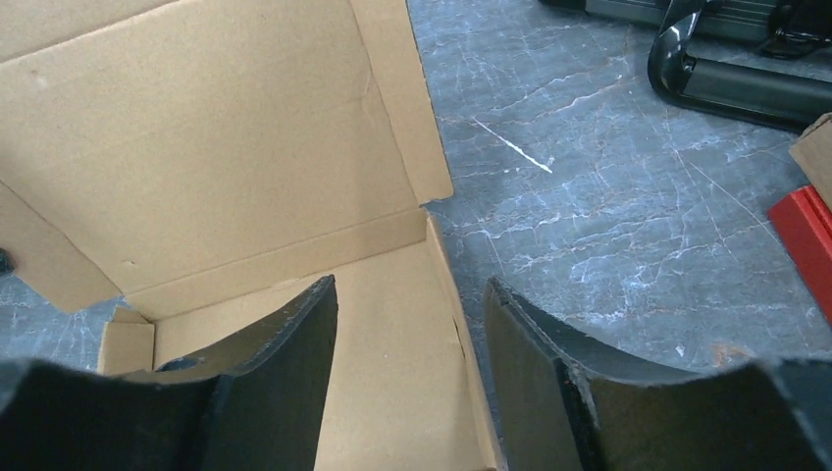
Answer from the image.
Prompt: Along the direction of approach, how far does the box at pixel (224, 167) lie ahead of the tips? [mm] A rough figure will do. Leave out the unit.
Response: 81

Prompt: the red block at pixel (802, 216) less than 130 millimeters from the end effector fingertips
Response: No

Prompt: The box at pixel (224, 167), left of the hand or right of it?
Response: left

